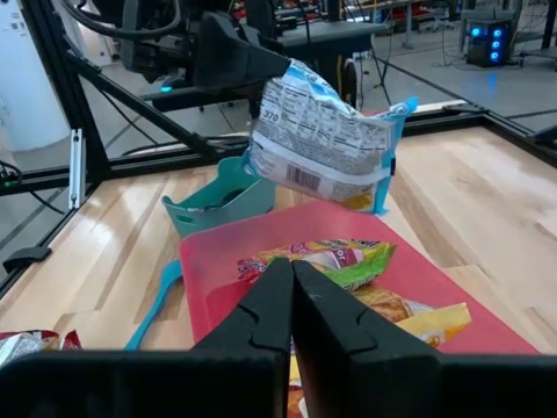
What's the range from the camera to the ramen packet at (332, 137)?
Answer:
29.9 centimetres
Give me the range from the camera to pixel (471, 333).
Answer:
24.0 centimetres
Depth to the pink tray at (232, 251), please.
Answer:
39.1 centimetres
